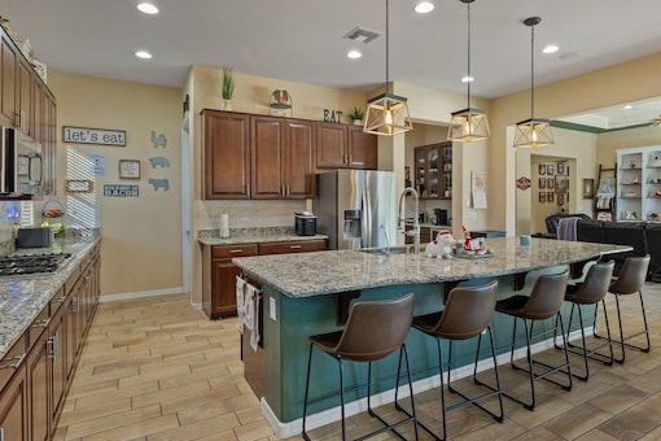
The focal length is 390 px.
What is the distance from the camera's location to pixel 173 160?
18.4 ft

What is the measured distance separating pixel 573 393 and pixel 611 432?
45cm

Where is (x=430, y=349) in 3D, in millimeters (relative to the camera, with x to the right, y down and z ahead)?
(726, 921, 2807)

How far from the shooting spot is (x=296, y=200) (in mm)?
5499

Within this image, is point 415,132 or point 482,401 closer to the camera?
point 482,401

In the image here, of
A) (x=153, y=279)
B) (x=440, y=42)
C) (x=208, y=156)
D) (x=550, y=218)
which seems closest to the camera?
(x=440, y=42)

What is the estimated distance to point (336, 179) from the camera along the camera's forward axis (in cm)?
482

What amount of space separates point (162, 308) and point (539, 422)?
4.28 metres

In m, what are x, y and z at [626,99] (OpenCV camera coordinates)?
(3.52, -1.44, 4.42)

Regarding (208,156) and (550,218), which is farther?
(550,218)

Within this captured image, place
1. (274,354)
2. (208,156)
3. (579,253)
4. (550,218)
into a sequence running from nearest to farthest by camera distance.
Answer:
(274,354)
(579,253)
(208,156)
(550,218)

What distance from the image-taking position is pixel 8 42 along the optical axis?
2.57 meters

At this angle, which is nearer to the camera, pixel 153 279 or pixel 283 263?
pixel 283 263

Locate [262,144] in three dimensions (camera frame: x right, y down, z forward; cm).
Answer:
(-84, -95, 493)

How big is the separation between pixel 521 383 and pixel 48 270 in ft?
10.8

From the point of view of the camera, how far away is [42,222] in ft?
15.7

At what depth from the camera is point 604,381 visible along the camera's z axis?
111 inches

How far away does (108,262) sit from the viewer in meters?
5.33

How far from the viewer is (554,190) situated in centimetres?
943

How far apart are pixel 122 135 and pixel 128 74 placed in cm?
80

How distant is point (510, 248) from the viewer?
3438 millimetres

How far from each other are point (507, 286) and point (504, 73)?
3127 millimetres

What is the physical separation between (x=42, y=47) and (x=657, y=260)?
8.48 metres
